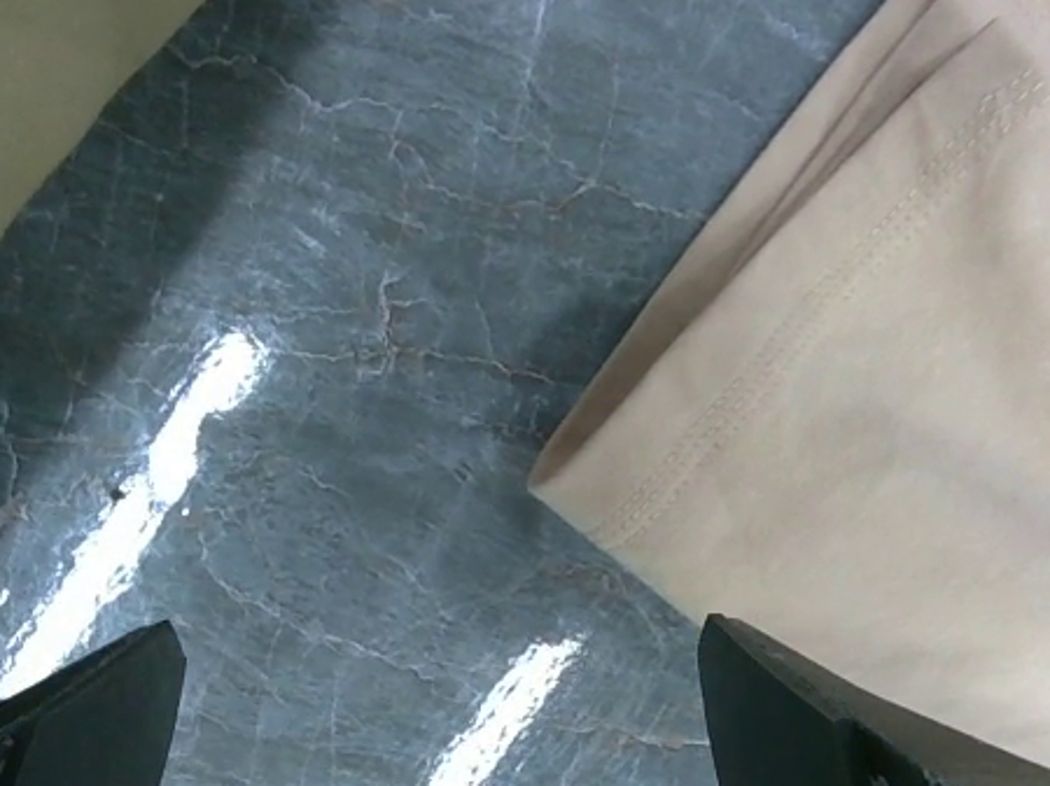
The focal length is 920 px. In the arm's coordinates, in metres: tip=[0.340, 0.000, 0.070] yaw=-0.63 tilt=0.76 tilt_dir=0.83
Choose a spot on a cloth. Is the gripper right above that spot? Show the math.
Cloth: pixel (883, 430)
Going straight down, the gripper lands at: (412, 581)
Offset right in the picture ≈ 0.110 m
Offset up in the picture ≈ 0.034 m
Picture right, in the arm's axes = (cos(yaw), sin(yaw)) = (cos(-0.63), sin(-0.63)) = (0.808, -0.589)
Picture up, in the arm's axes = (-sin(yaw), cos(yaw)) = (0.589, 0.808)
Move = offset right × picture right + offset up × picture up = 0.110 × (0.808, -0.589) + 0.034 × (0.589, 0.808) = (0.109, -0.037) m
Goal = tip + move = (0.340, 0.000) + (0.109, -0.037) = (0.449, -0.037) m
Length of the move = √(0.109² + (-0.037)²) = 0.115 m
Lined up (within 0.02 m)? 0.115 ≥ 0.02, so no
